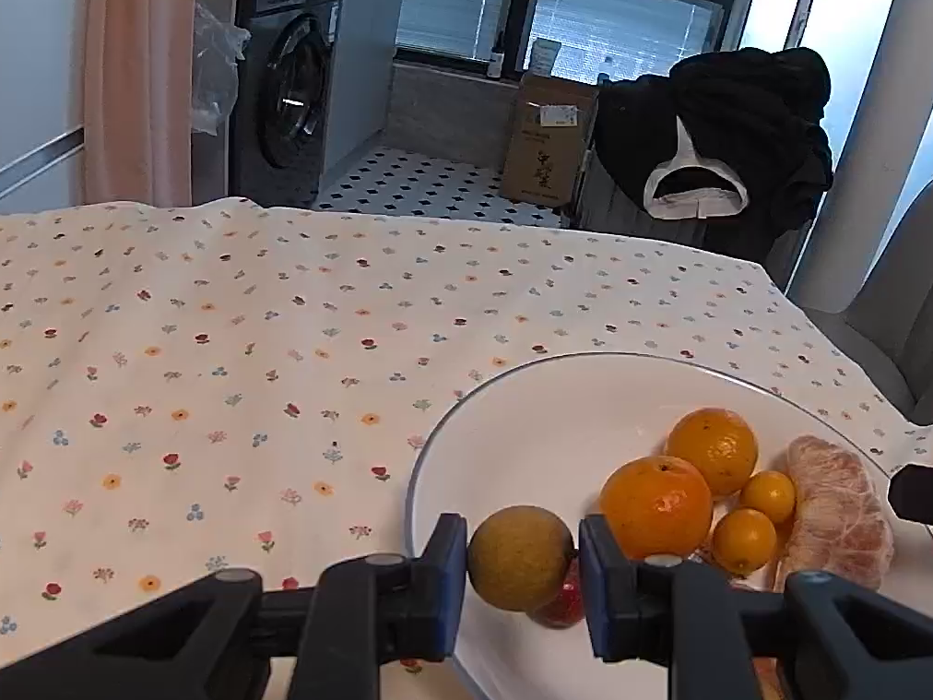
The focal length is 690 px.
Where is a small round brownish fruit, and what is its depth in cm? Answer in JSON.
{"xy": [520, 552], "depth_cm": 13.4}
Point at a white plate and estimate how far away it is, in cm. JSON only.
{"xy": [540, 436], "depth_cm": 26.2}
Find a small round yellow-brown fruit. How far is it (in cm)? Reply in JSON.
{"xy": [745, 540], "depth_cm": 23.9}
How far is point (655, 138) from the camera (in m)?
1.088
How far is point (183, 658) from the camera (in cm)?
6.8
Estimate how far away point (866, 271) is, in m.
1.169
